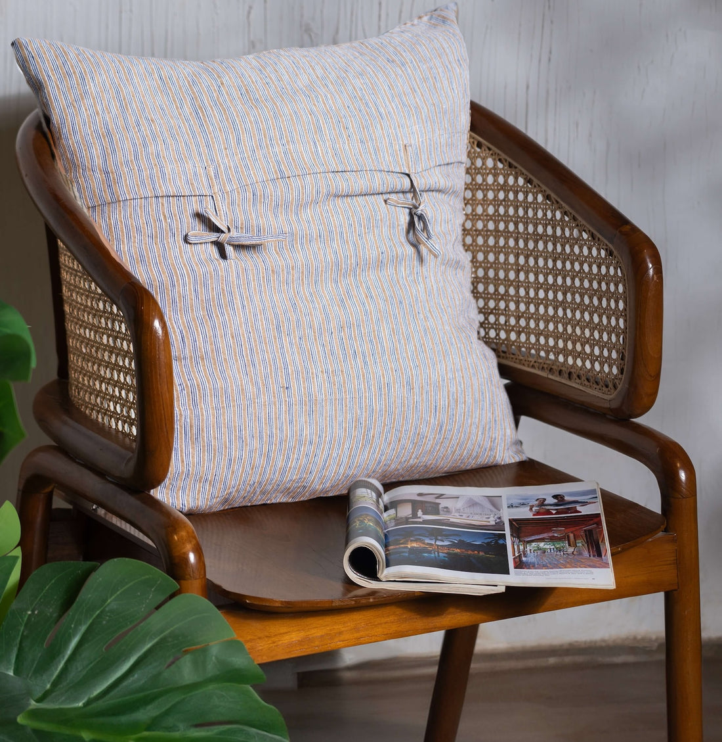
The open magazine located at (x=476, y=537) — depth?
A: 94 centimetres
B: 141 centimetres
B
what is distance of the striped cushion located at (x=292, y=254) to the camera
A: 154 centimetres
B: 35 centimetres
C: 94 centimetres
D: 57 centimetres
A
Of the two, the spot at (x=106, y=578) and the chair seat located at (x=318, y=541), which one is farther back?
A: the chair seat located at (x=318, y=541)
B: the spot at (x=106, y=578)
A
